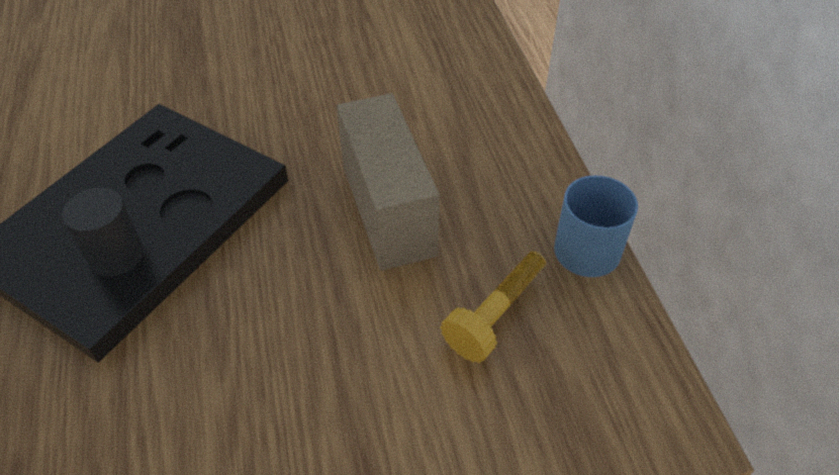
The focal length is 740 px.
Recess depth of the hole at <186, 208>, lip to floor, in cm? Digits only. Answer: 0.5
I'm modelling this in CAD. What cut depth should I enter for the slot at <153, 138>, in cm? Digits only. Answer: 0.7
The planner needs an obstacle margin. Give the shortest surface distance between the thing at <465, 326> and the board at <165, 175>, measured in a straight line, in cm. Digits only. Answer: 19.2
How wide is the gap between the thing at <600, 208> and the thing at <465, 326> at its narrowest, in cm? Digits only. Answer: 2.1
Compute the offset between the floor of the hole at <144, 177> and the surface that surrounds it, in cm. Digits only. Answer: 0.6
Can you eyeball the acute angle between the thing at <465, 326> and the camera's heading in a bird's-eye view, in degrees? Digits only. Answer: 39
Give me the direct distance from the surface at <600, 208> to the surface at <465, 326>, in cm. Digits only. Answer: 16.2
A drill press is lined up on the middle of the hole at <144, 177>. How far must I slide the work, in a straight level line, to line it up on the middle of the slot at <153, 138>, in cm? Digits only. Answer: 4.6
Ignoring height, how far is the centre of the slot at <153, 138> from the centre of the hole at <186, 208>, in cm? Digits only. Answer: 9.2
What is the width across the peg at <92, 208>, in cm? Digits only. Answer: 4.1
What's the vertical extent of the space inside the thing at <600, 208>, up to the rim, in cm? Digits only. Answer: 5.1
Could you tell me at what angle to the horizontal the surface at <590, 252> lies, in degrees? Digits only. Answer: 89
